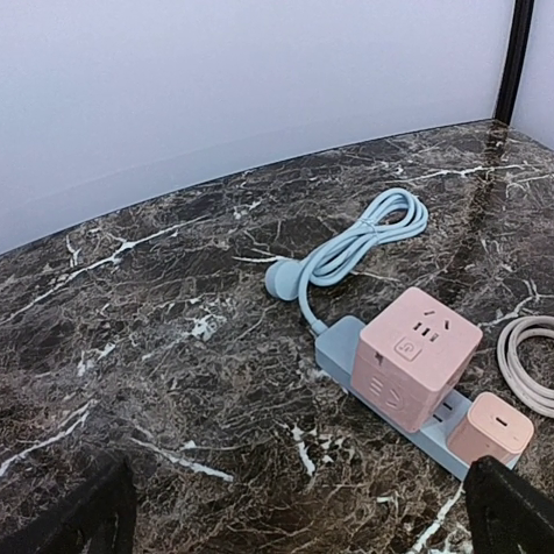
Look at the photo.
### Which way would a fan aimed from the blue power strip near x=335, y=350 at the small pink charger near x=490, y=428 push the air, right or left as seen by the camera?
right

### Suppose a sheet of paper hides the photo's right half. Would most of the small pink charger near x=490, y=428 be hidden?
yes

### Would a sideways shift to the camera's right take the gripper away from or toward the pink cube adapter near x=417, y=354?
toward

